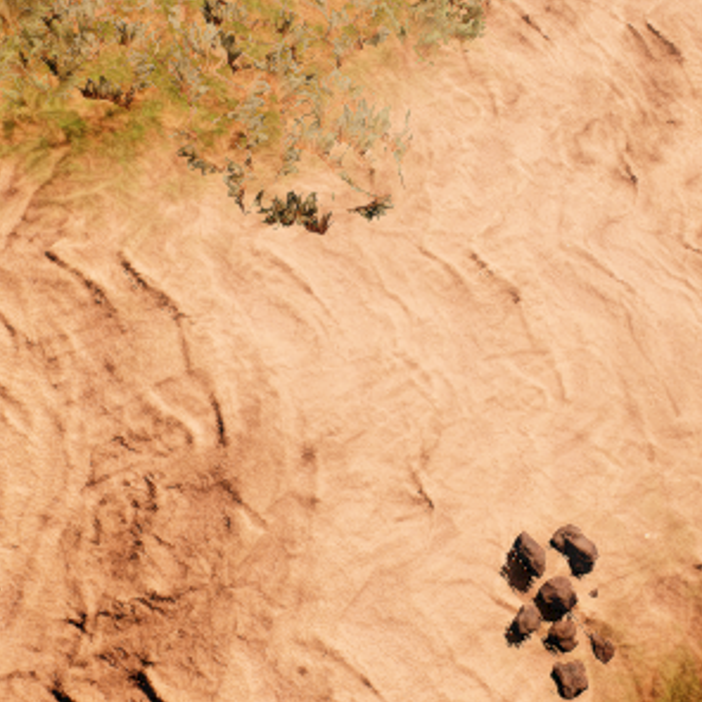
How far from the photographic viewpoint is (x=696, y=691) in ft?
8.64

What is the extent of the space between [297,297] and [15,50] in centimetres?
140

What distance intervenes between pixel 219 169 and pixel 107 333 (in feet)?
2.53

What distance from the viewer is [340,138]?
3222mm

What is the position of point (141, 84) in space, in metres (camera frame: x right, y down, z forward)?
(-0.80, -1.06, 3.04)

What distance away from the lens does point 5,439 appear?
8.46 ft

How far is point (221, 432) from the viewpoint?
277cm

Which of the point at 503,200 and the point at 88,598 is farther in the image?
the point at 503,200

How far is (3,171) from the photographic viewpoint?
9.32 ft

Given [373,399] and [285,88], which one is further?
[285,88]

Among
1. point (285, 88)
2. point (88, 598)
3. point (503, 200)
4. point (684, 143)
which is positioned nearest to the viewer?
point (88, 598)

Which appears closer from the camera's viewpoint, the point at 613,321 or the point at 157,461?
the point at 157,461

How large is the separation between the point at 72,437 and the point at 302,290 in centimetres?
95

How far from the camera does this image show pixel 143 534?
2596 millimetres

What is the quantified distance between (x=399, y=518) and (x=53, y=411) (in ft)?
4.03

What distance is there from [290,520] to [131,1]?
2.18m

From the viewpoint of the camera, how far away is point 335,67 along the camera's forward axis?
3.16 m

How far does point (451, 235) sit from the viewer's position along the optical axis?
326 centimetres

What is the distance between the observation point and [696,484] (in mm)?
2959

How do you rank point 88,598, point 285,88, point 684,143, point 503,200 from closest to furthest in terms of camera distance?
point 88,598, point 285,88, point 503,200, point 684,143

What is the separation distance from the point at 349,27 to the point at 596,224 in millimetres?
1474

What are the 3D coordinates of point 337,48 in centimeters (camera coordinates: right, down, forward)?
(-4, -135, 333)

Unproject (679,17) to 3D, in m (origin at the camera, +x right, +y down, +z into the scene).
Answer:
(1.92, -1.95, 4.10)
